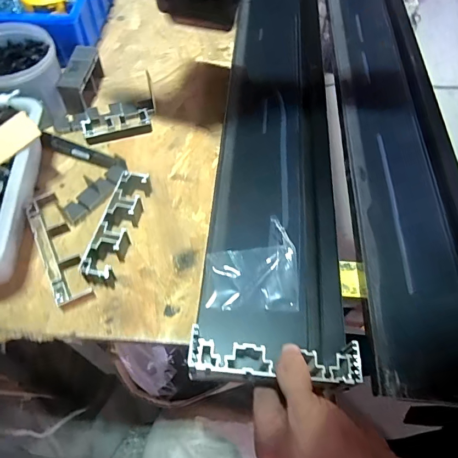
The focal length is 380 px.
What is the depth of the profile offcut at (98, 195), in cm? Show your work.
Edges: (65, 218), (125, 162)
Physical span across the line of sight ≈ 10.0 cm
Span in pixels = √((125 − 65)² + (218 − 162)²) = 82 px
Depth = focal length × physical span ÷ span in pixels = 380 × 10.0 ÷ 82 = 46.3 cm
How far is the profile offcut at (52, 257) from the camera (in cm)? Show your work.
Edges: (36, 196), (76, 301)
Physical span across the line of sight ≈ 12.4 cm
Span in pixels = √((76 − 36)² + (301 − 196)²) = 112 px
Depth = focal length × physical span ÷ span in pixels = 380 × 12.4 ÷ 112 = 42.1 cm
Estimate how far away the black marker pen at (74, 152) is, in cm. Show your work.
Edges: (41, 138), (114, 165)
Physical span across the line of sight ≈ 10.1 cm
Span in pixels = √((114 − 41)² + (165 − 138)²) = 78 px
Depth = focal length × physical span ÷ span in pixels = 380 × 10.1 ÷ 78 = 49.2 cm
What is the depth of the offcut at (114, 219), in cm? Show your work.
Edges: (139, 173), (92, 283)
Physical span across the line of sight ≈ 13.4 cm
Span in pixels = √((139 − 92)² + (283 − 173)²) = 120 px
Depth = focal length × physical span ÷ span in pixels = 380 × 13.4 ÷ 120 = 42.4 cm
